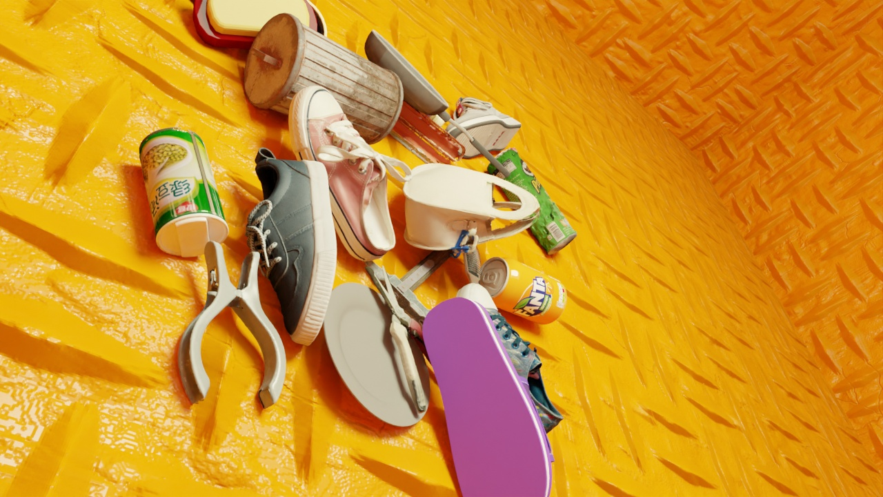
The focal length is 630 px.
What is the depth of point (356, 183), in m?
0.76
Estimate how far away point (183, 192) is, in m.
0.61
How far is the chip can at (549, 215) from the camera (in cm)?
126.6
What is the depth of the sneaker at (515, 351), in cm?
84.7
